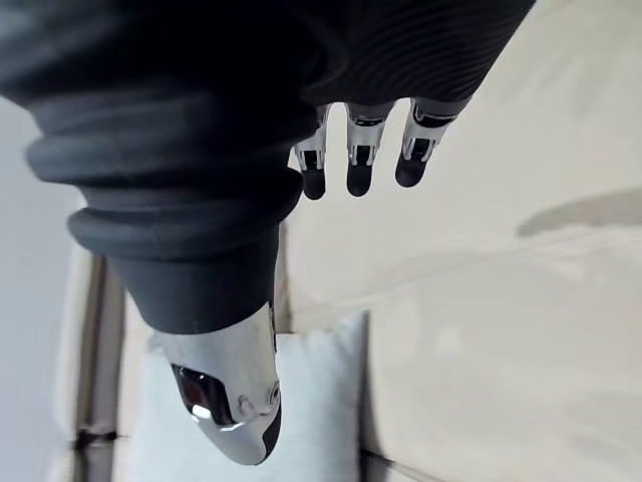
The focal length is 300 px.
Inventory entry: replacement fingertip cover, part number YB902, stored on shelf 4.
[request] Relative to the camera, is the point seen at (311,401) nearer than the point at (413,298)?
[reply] No.
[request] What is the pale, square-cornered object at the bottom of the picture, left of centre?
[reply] A cushion
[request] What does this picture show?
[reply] A black and silver robot hand reaches over a cream-coloured, sofa-like surface with a pale cushion near the bottom.
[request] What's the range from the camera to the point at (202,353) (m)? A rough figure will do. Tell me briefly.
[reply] Maybe 0.07 m.
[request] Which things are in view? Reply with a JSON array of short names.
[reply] ["robot hand", "pale cushion", "cream sofa-like surface"]
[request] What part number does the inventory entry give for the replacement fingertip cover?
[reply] YB902
